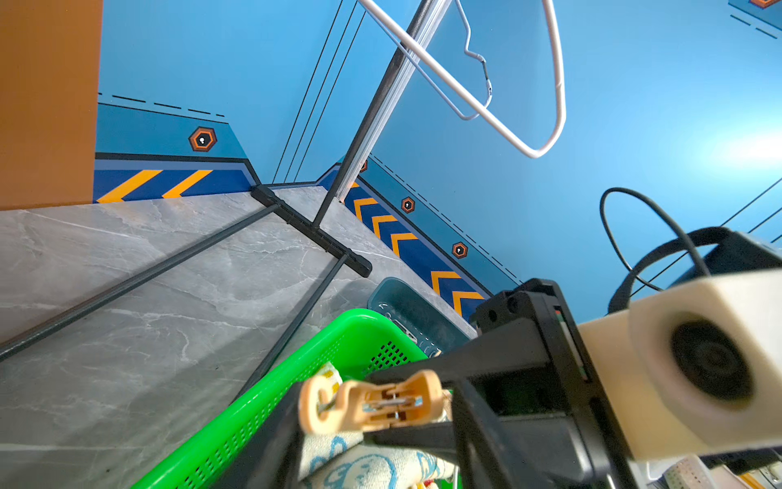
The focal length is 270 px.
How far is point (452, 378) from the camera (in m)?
0.119
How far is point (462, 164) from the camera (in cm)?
74.6
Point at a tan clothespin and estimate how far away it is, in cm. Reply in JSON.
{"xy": [367, 406], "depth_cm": 9.5}
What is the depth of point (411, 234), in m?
0.852
